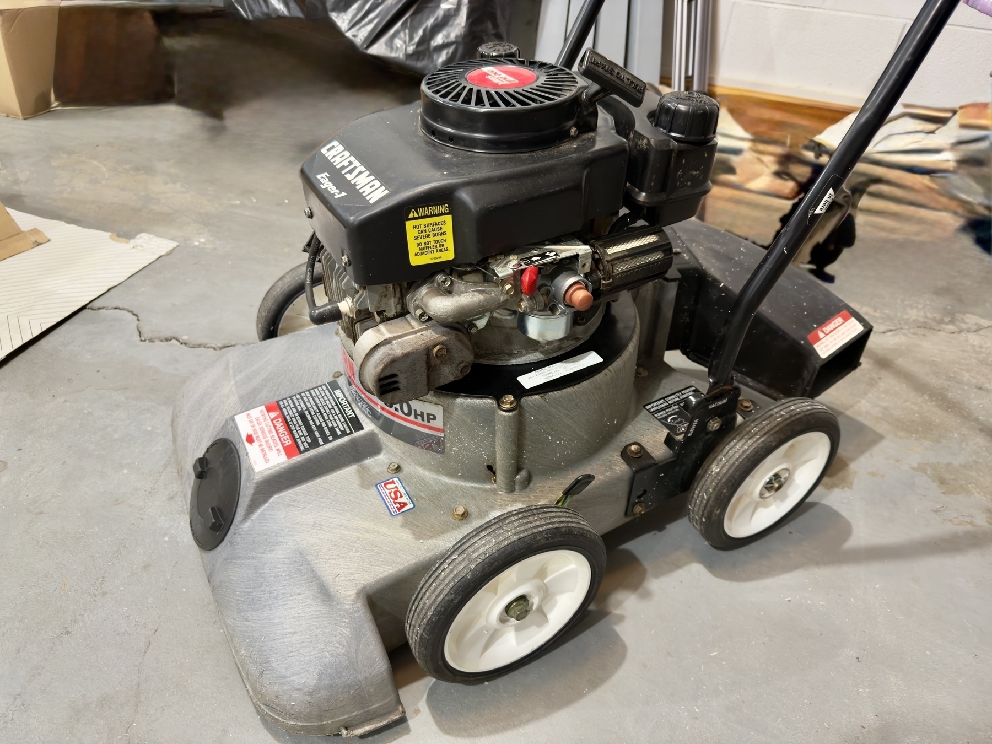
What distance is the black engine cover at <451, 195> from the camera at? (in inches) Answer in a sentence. Along the camera's viewing axis, the black engine cover at <451, 195> is 31.6 in out.
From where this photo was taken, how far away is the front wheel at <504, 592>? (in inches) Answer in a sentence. The scene depth at the front wheel at <504, 592> is 35.7 in.
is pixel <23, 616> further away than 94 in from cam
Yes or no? no
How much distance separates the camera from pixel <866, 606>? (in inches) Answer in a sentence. The distance from the camera to pixel <866, 606> is 42.0 in.
